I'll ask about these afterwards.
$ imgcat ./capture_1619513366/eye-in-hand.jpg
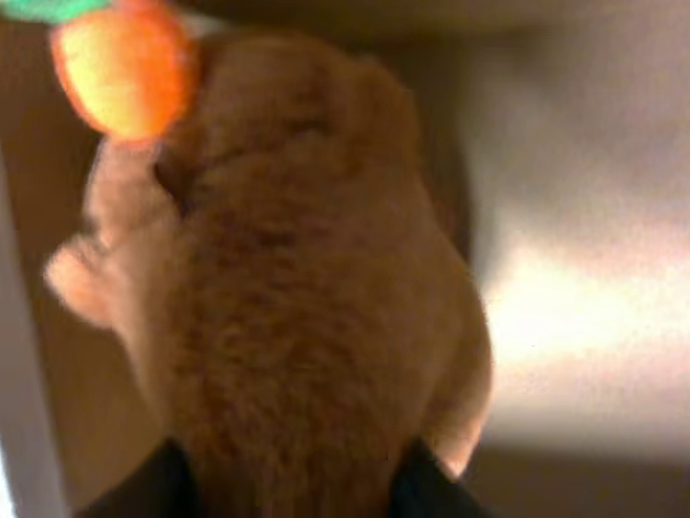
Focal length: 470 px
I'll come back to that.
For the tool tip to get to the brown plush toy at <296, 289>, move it 0.1 cm to the right, 3.8 cm up and 1.1 cm back.
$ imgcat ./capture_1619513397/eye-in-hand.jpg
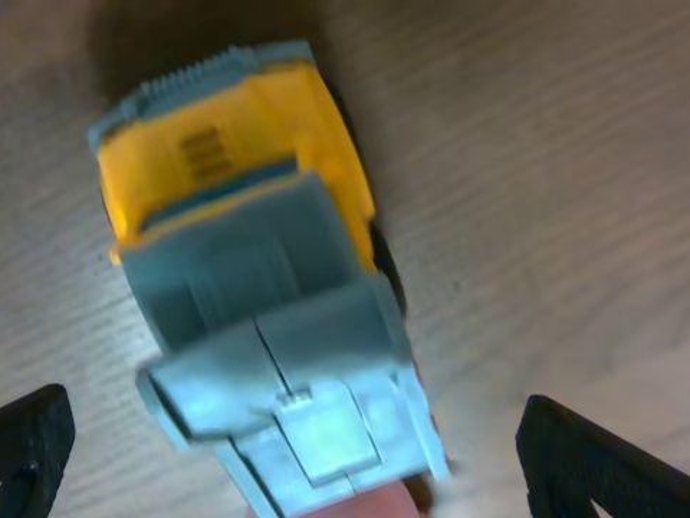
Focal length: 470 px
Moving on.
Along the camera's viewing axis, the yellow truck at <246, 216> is 8.2 cm out.
